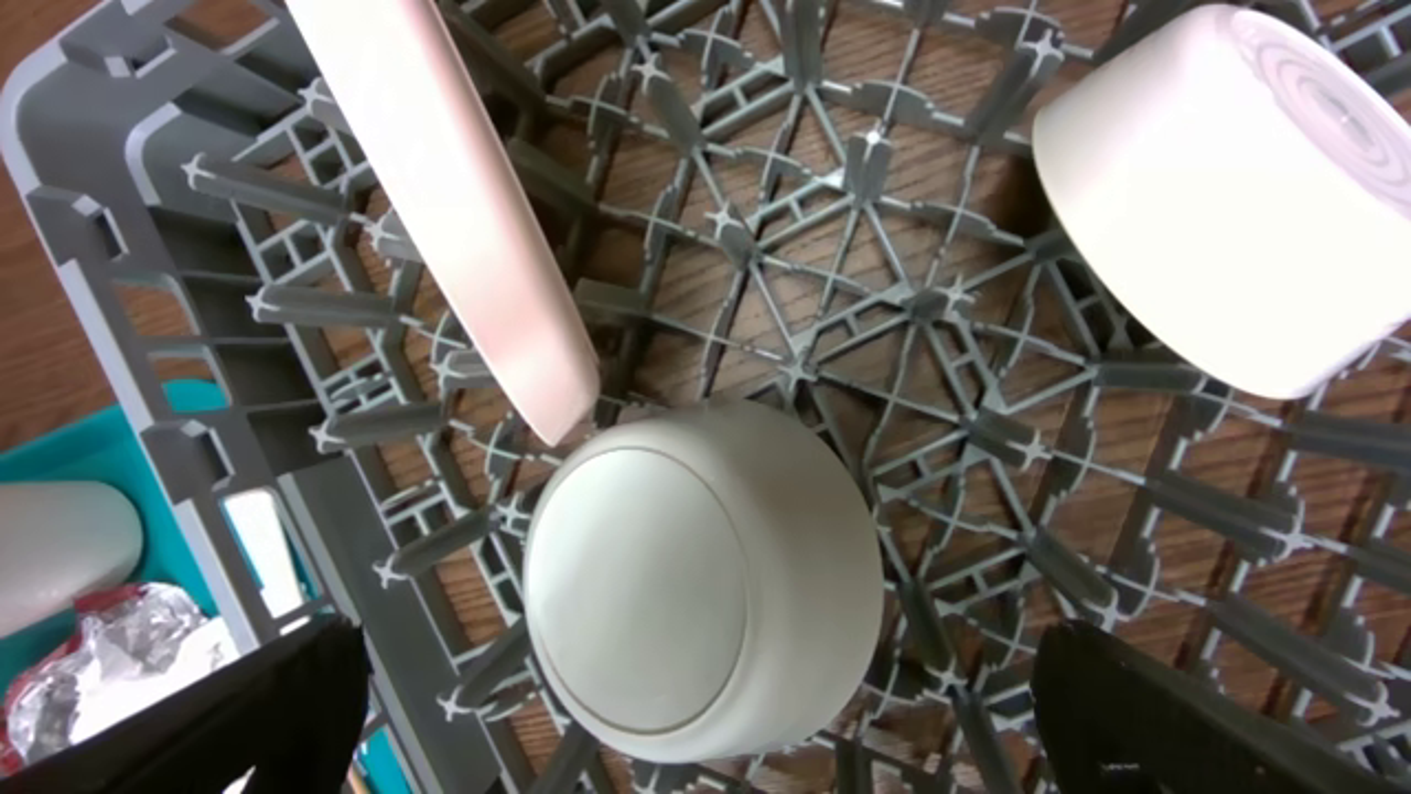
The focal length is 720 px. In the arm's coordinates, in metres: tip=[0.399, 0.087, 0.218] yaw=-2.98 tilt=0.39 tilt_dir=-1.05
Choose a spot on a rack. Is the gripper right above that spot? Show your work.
Rack: at (201, 245)
Where the gripper would land: (752, 503)
Offset right in the picture ~ -0.248 m
Offset up in the picture ~ 0.085 m
Picture right, in the arm's axes = (cos(yaw), sin(yaw)) = (cos(-2.98), sin(-2.98)) = (-0.987, -0.161)
Picture up, in the arm's axes = (-sin(yaw), cos(yaw)) = (0.161, -0.987)
Move = offset right * picture right + offset up * picture up = -0.248 * (-0.987, -0.161) + 0.085 * (0.161, -0.987) = (0.258, -0.044) m
New position = tip + move = (0.399, 0.087) + (0.258, -0.044) = (0.657, 0.043) m
Length of the move = sqrt(0.258**2 + (-0.044)**2) = 0.262 m
Lined up (within 0.02 m)? 0.262 >= 0.02, so no
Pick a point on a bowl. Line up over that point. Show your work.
Bowl: at (702, 578)
Where the gripper would land: (752, 503)
Offset right in the picture ~ -0.013 m
Offset up in the picture ~ -0.020 m
Picture right, in the arm's axes = (cos(yaw), sin(yaw)) = (cos(-2.98), sin(-2.98)) = (-0.987, -0.161)
Picture up, in the arm's axes = (-sin(yaw), cos(yaw)) = (0.161, -0.987)
Move = offset right * picture right + offset up * picture up = -0.013 * (-0.987, -0.161) + (-0.020) * (0.161, -0.987) = (0.010, 0.022) m
New position = tip + move = (0.399, 0.087) + (0.010, 0.022) = (0.409, 0.109) m
Length of the move = sqrt(0.010**2 + 0.022**2) = 0.024 m
Lined up before the move (within 0.02 m)? 0.024 >= 0.02, so no
